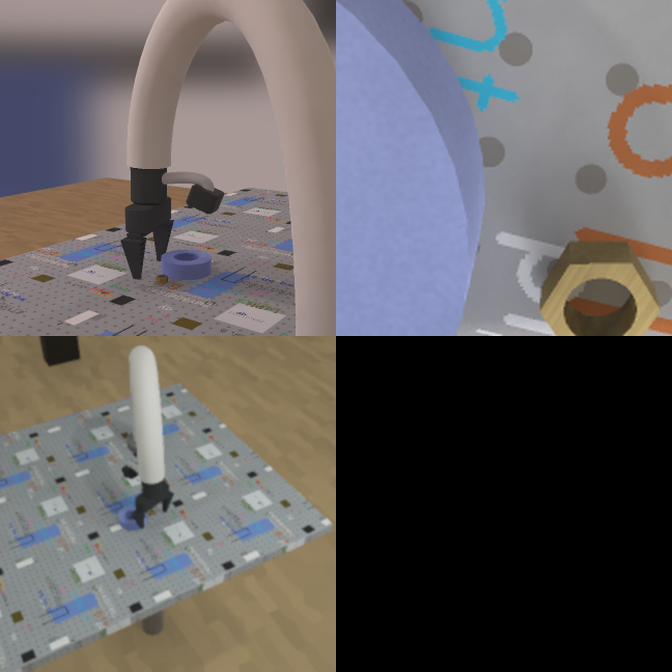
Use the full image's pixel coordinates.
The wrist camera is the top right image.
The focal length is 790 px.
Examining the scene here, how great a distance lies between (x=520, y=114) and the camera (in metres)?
0.095

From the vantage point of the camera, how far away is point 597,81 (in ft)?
0.306

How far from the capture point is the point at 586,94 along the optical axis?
0.308 ft

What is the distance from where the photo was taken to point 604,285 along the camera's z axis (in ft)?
0.334

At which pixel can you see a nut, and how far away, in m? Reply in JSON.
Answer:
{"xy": [606, 327], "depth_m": 0.100}

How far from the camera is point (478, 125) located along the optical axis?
96 mm
